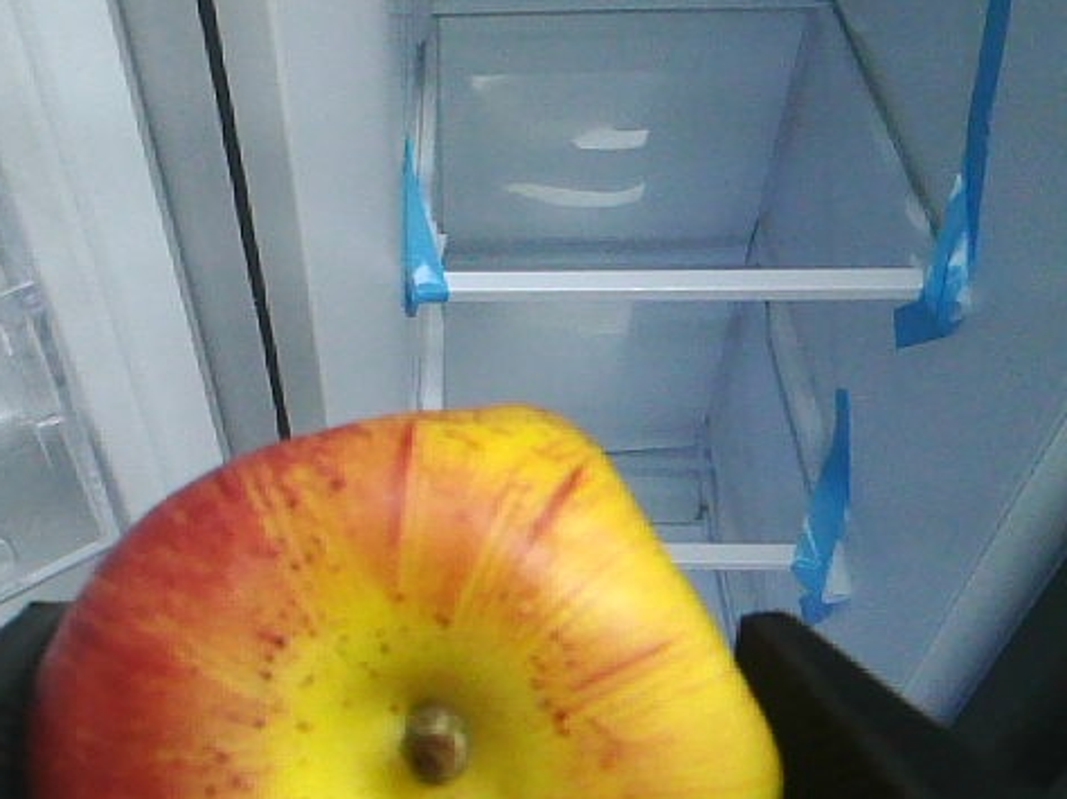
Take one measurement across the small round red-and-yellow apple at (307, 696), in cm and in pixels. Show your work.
Real size: about 6.0 cm
Endpoints: (39, 696), (750, 696)
Apparent size = 750 - 39 = 711 px
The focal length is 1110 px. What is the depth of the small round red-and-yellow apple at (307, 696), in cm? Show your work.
Depth = focal length * real size / apparent size = 1110 * 6.0 / 711 = 9.4 cm
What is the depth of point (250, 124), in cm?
34.7
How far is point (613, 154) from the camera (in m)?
0.923
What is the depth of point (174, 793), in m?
0.088
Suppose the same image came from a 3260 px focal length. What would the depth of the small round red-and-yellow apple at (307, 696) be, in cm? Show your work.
Depth = focal length * real size / apparent size = 3260 * 6.0 / 711 = 27.5 cm
